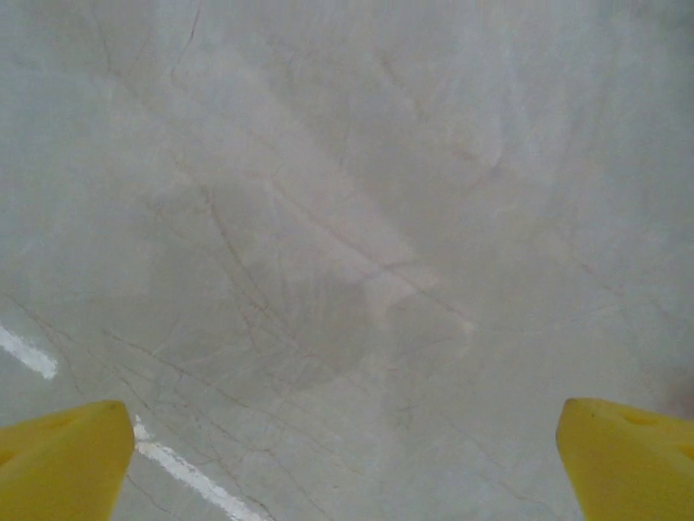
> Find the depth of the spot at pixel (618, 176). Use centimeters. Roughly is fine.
17 cm
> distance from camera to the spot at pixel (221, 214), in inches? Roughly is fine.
5 in
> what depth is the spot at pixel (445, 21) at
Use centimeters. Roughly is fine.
14 cm
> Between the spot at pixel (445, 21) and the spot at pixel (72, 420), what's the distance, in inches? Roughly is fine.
6 in
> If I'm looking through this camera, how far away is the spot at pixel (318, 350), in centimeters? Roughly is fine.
14 cm
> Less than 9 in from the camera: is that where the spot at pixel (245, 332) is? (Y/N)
Y
